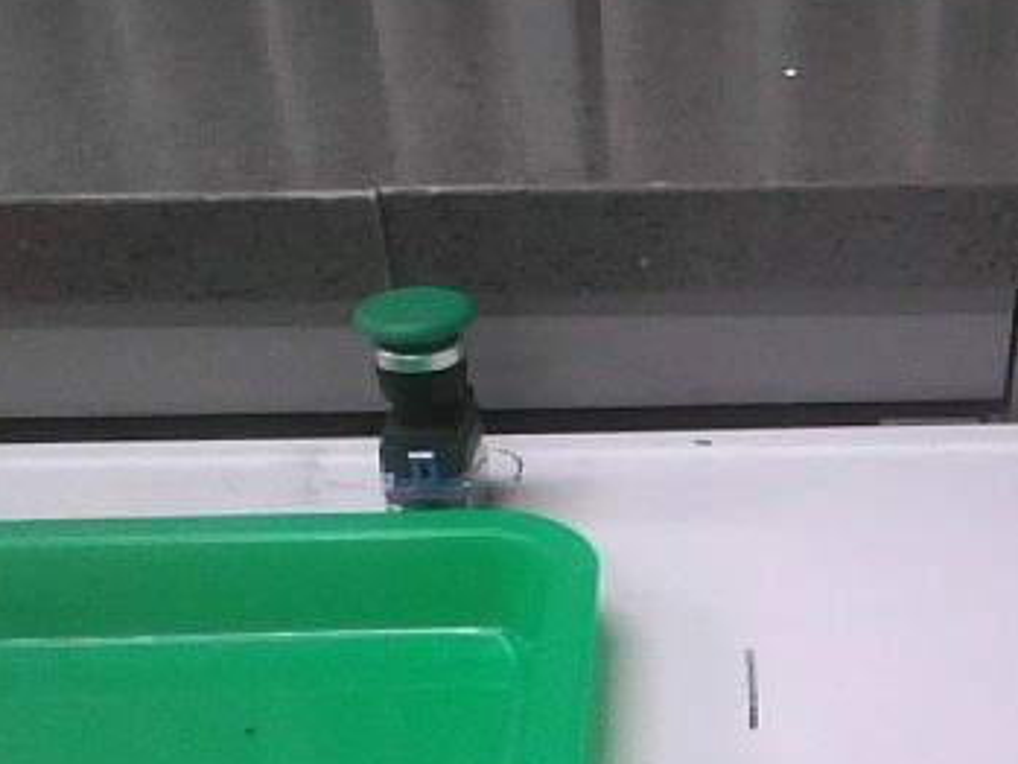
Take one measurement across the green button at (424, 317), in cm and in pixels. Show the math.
Real span ≈ 3.6 cm
Opposite edges: (354, 317), (471, 317)
Apparent span = 471 - 354 = 117 px
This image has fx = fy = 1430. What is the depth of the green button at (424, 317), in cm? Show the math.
Distance from the camera = focal length · real span / apparent span = 1430 · 3.6 / 117 = 44.0 cm
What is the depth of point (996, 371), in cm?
54.3
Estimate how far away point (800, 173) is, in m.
0.502
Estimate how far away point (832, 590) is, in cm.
44.6
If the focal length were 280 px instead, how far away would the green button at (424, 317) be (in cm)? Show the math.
Distance from the camera = focal length · real span / apparent span = 280 · 3.6 / 117 = 8.6 cm
